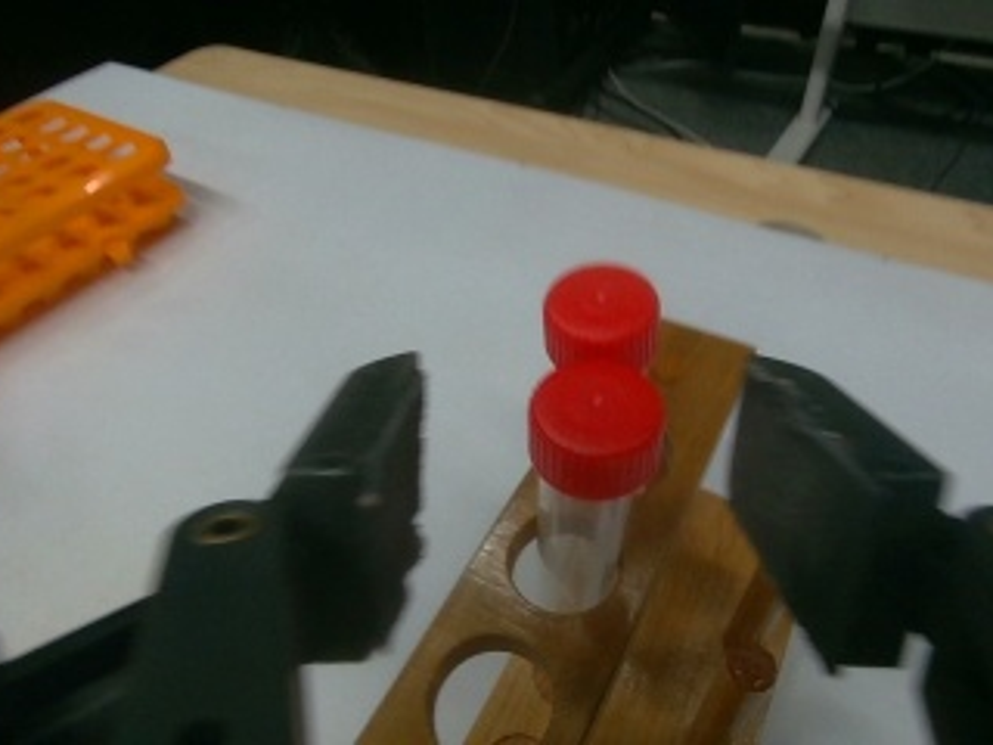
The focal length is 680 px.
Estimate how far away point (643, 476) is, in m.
0.10
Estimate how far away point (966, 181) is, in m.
1.41
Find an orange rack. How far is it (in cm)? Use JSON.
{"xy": [44, 194], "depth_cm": 33.3}
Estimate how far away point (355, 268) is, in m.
0.34
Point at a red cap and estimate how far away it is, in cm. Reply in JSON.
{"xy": [597, 401], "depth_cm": 10.3}
